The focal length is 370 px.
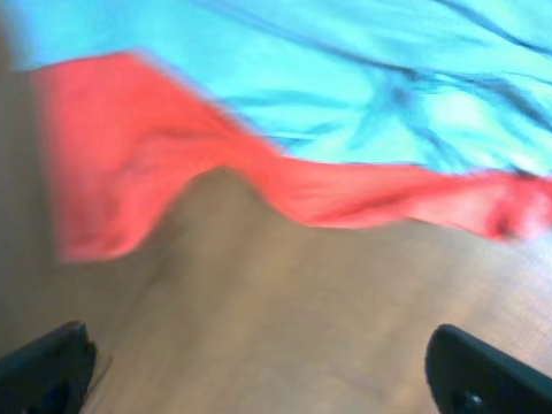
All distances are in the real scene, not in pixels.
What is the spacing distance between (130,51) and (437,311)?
1.081ft

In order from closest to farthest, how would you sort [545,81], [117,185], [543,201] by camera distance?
[545,81], [543,201], [117,185]

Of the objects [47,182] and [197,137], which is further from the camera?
[47,182]

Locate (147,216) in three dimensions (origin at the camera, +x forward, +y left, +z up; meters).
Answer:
(0.334, 0.117, -0.009)

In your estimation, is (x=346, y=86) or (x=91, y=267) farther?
(x=91, y=267)

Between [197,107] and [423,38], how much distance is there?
0.18m

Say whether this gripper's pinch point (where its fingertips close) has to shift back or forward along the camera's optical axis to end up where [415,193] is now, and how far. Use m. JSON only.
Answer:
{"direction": "forward", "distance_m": 0.185}

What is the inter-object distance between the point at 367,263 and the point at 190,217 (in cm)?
15.5

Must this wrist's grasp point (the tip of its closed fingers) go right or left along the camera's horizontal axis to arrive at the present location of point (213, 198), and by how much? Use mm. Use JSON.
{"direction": "left", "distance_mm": 50}

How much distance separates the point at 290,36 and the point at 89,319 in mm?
322

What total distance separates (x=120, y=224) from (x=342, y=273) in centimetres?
20.5

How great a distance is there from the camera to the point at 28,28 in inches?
13.12

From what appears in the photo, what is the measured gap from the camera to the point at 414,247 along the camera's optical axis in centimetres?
29.2

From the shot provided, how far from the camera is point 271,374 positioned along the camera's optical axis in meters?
0.33

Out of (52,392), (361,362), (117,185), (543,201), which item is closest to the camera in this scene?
(52,392)

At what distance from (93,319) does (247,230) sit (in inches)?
7.34

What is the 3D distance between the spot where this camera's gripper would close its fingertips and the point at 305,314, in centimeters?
23.0

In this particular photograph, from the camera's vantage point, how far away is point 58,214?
356mm

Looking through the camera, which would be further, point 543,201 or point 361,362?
point 361,362

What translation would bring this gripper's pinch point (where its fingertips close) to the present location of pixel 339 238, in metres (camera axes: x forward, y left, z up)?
(0.208, -0.056, 0.009)

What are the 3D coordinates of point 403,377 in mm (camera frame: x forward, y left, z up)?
(305, -102, -138)

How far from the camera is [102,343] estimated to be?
1.187 ft

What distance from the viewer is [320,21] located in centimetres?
27.9

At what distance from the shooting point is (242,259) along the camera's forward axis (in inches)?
12.67

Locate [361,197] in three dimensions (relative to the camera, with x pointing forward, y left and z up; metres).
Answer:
(0.290, -0.065, 0.007)

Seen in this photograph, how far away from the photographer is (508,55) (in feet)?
0.78

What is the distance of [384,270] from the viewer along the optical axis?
29.9 centimetres
